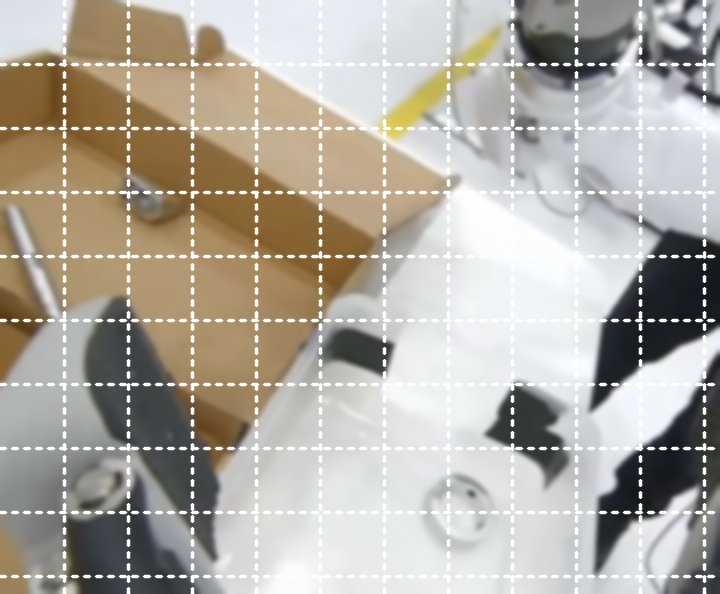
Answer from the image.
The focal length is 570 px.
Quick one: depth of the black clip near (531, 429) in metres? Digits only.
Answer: 0.376
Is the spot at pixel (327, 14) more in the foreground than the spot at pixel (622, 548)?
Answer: No.
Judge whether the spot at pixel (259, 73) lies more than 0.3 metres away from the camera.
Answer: Yes.
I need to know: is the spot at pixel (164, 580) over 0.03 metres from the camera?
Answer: Yes.
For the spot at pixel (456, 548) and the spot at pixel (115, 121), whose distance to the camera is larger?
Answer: spot at pixel (115, 121)
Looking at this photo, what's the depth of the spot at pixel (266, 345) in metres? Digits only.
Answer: 0.442
